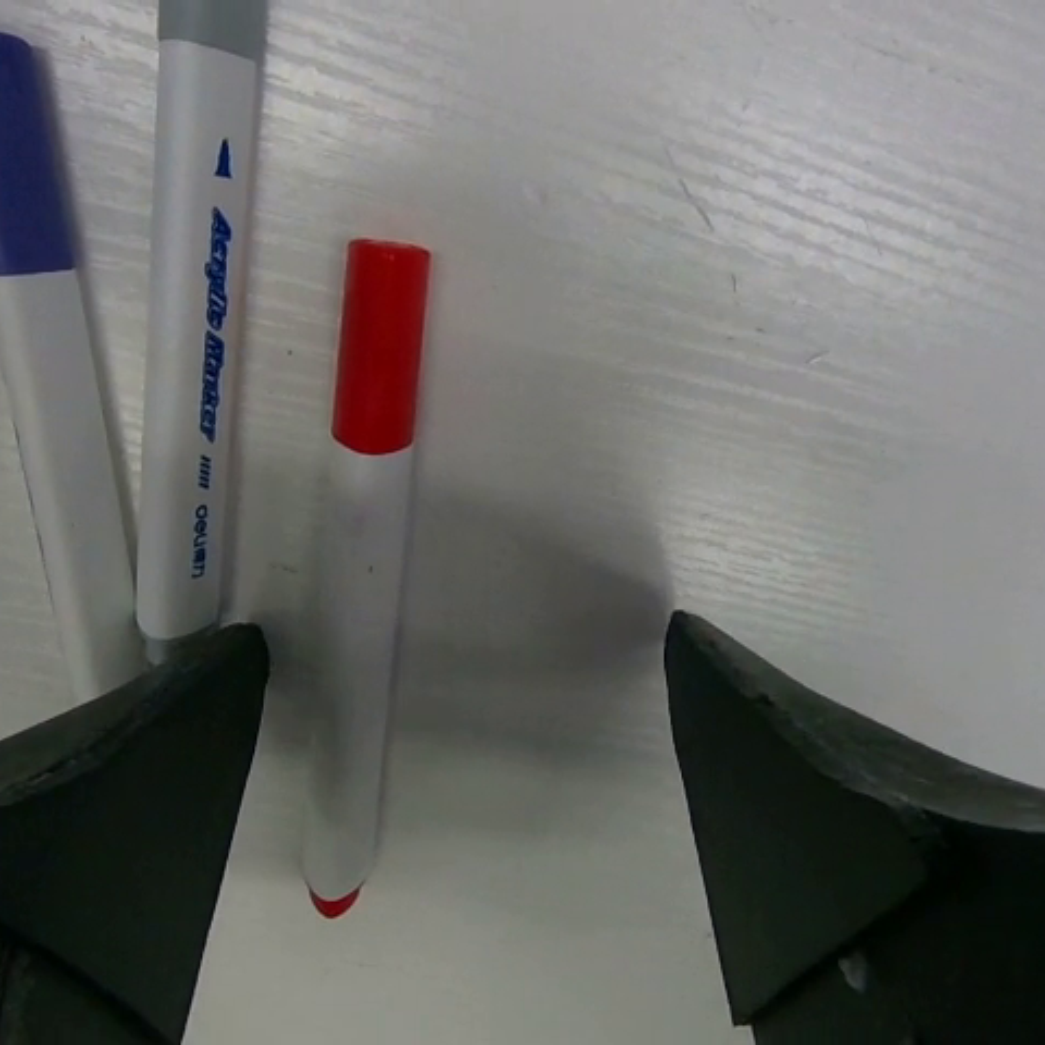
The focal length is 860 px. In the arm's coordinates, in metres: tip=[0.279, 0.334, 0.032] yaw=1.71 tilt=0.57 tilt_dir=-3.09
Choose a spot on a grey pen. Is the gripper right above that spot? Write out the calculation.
Grey pen: at (212, 38)
Spot straight below the gripper: (463, 638)
Gap right in the picture ≈ -0.031 m
Gap up in the picture ≈ 0.091 m
Picture right, in the arm's axes = (cos(yaw), sin(yaw)) = (cos(1.71), sin(1.71)) = (-0.139, 0.990)
Picture up, in the arm's axes = (-sin(yaw), cos(yaw)) = (-0.990, -0.139)
Move = gap right · picture right + gap up · picture up = -0.031 · (-0.139, 0.990) + 0.091 · (-0.990, -0.139) = (-0.086, -0.043) m
New position = tip + move = (0.279, 0.334) + (-0.086, -0.043) = (0.193, 0.291) m
Length of the move = √((-0.086)² + (-0.043)²) = 0.096 m
Lined up (within 0.02 m)? 0.096 ≥ 0.02, so no
